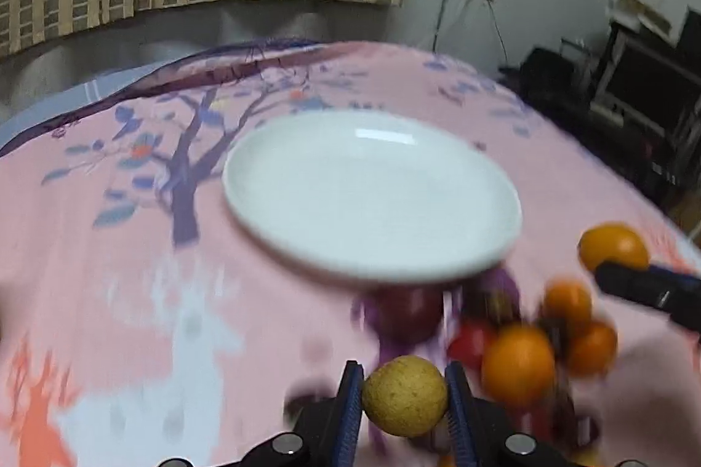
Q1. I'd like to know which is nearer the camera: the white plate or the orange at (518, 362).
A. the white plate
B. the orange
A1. B. the orange

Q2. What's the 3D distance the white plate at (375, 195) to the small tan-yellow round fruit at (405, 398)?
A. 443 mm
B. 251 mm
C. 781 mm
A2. B. 251 mm

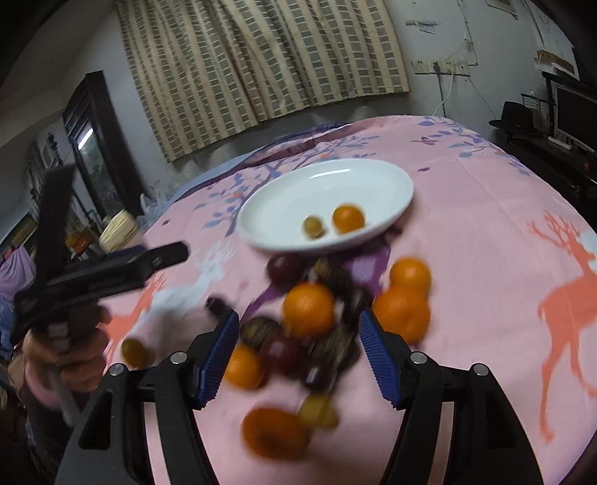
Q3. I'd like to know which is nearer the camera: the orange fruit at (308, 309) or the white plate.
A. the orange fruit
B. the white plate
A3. A. the orange fruit

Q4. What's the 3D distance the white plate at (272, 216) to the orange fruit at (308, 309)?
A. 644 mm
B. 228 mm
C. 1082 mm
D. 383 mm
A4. B. 228 mm

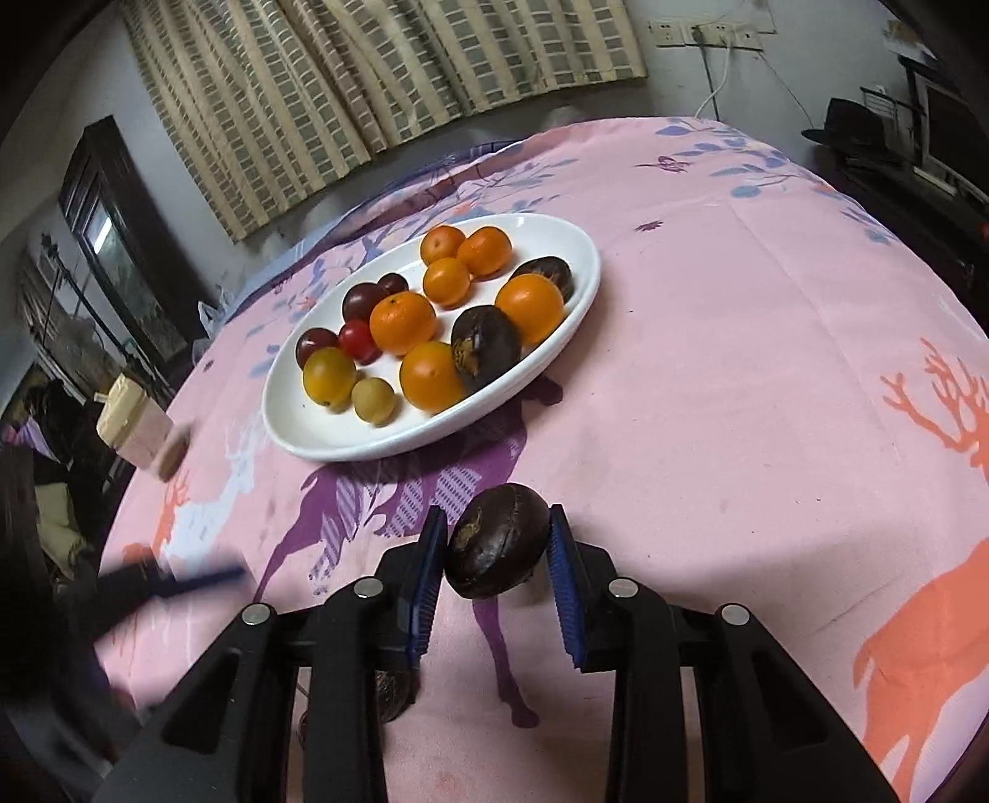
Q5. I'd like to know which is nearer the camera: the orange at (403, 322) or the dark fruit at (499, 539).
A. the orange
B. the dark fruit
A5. B. the dark fruit

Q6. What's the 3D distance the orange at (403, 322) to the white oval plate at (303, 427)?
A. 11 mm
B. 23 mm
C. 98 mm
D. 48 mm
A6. C. 98 mm

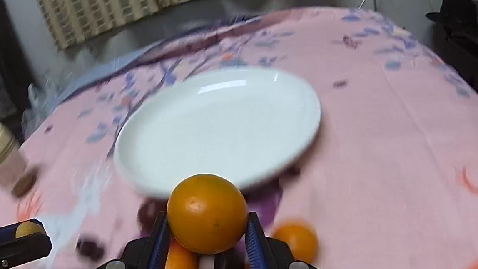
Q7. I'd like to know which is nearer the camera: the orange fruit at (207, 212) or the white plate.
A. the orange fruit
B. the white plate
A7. A. the orange fruit

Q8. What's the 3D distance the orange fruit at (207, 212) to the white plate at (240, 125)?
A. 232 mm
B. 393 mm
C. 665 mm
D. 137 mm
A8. A. 232 mm

